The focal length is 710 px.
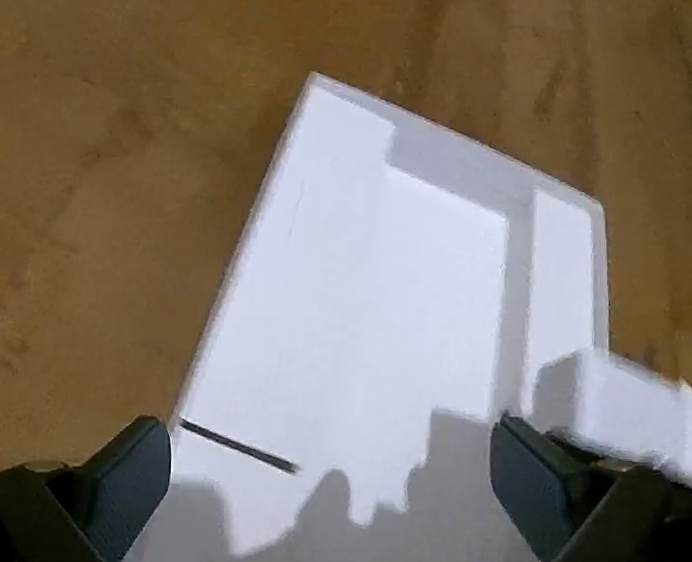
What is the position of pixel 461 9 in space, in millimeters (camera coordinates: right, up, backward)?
(83, 195, -480)

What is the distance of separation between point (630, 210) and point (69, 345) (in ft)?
1.120

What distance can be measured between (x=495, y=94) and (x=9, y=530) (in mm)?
409

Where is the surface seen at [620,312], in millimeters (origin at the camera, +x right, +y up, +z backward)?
(152, -17, -374)

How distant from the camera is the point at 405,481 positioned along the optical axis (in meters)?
0.264

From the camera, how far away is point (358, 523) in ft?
0.812

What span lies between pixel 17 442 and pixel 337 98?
22.3 centimetres

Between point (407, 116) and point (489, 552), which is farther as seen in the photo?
point (407, 116)

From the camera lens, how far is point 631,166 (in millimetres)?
452

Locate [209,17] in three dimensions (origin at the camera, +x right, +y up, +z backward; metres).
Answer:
(-0.077, 0.151, -0.383)

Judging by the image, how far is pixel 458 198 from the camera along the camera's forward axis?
0.360 m

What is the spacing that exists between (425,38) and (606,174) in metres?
0.146

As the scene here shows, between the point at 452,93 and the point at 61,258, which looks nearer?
the point at 61,258

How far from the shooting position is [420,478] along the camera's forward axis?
0.877ft

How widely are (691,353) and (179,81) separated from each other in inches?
12.69

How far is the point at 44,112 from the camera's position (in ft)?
1.005

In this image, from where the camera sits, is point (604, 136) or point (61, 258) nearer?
point (61, 258)

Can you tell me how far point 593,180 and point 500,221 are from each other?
10.3 centimetres

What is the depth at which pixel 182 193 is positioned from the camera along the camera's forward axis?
0.310 metres

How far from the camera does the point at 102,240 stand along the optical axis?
28.1cm

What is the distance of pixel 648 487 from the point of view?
0.096 meters
